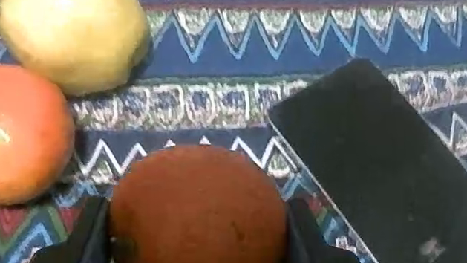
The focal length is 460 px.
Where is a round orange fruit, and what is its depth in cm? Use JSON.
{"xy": [199, 223], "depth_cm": 9.5}
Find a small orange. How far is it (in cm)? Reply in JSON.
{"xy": [1, 125], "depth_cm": 17.7}
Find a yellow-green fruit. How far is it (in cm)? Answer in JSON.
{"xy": [71, 21], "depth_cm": 20.4}
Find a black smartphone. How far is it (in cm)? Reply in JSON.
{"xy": [372, 155], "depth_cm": 21.8}
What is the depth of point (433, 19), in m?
0.27
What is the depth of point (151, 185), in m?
0.10
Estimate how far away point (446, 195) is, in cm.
20.3
